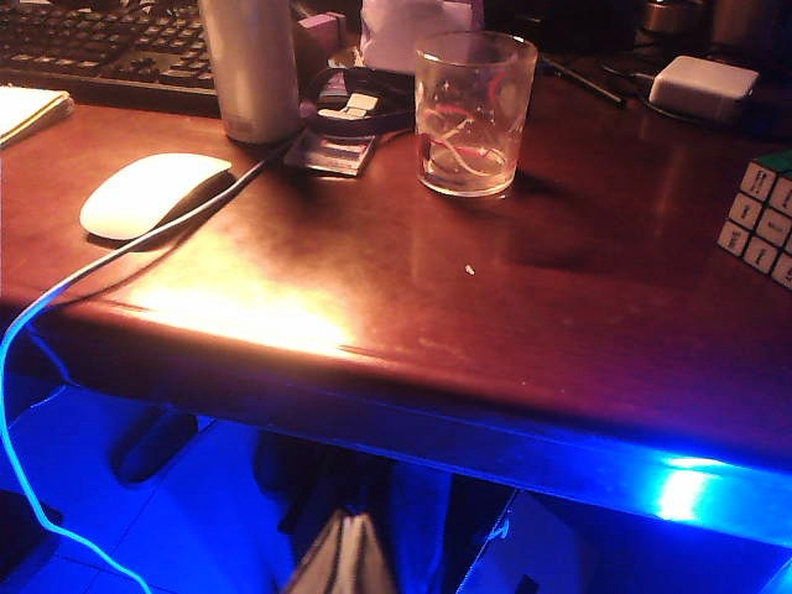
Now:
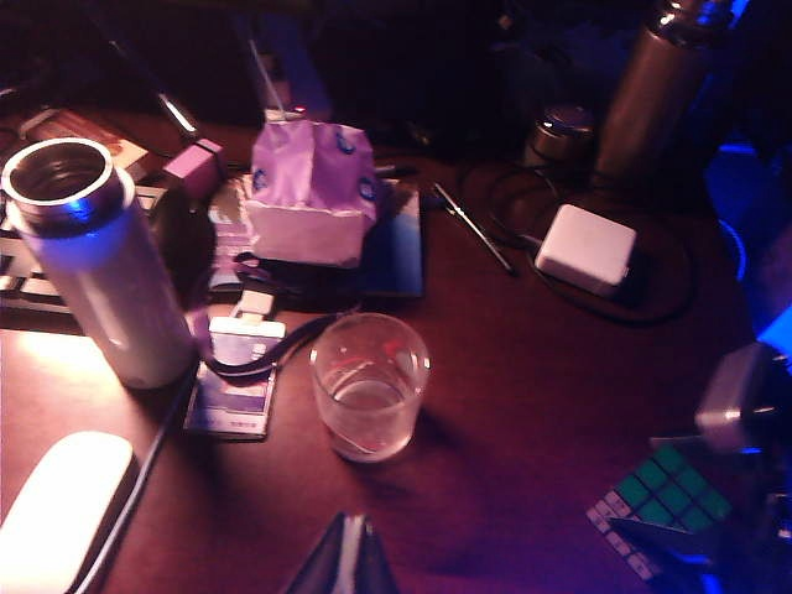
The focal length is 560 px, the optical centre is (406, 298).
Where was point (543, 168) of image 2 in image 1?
[654, 45]
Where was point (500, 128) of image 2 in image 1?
[608, 36]
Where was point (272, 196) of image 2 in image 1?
out of view
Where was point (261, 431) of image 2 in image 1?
[355, 172]
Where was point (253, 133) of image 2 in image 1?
hidden
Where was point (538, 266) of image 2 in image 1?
[652, 98]
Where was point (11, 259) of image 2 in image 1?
[153, 61]
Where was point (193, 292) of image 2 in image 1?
[305, 94]
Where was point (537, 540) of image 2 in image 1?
[655, 257]
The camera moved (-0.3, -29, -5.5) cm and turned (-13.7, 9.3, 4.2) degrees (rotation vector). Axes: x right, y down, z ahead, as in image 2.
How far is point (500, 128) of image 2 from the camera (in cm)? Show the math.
Match in image 1: (608, 36)
Lens distortion: small
With the camera's turn undone = (608, 36) rotated by (13.7, -9.3, -4.2) degrees = (507, -147)
Shift in y = -147 - 128 = -275 px
Pixels from centre = -147 - 298 = -445 px
Depth = (focal length · move down - pixels from centre · move ahead) / shift = (560 · (-29) - (-445) · (-5.5)) / (-275) = (-16240 - 2447.5) / (-275) = -18687.5 / (-275) = 68.0 cm
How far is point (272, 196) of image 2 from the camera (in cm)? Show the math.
Match in image 1: out of view, so can't triangulate
Depth ≈ 46.6 cm
